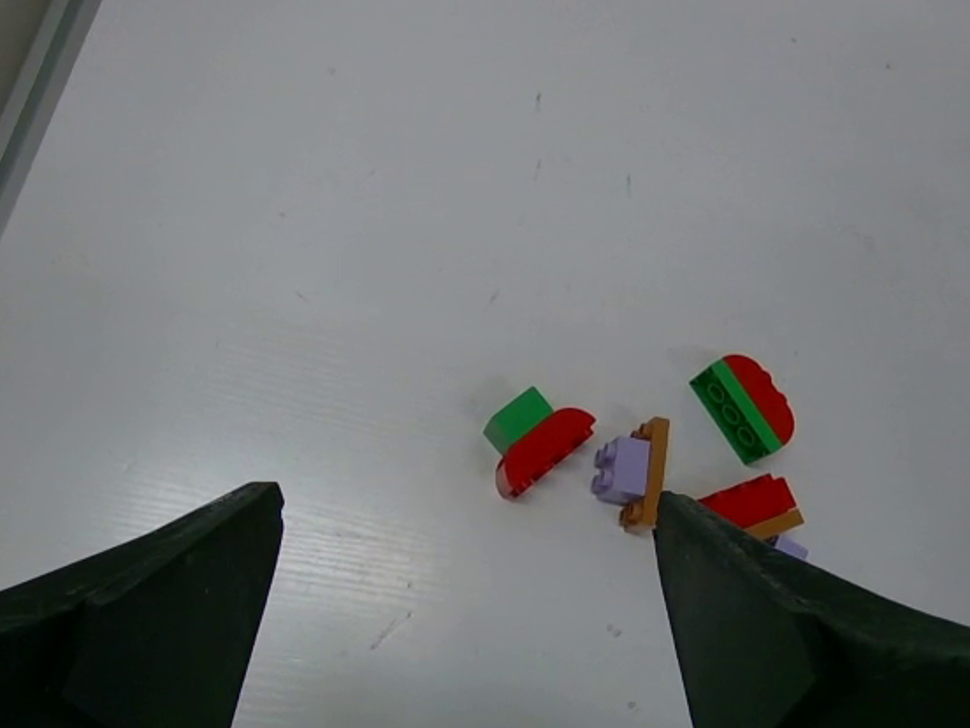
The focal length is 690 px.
Prompt: Locate a brown strip and estimate the distance from the camera (cm).
Response: [779, 524], 39 cm

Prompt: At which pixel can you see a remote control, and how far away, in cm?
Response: No remote control in view

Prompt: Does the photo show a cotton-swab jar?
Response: No

Prompt: Distance the end effector must still advance to draw level with the lavender brick @ [619, 470] in cm? A rough figure will do. Number only.
Response: 14

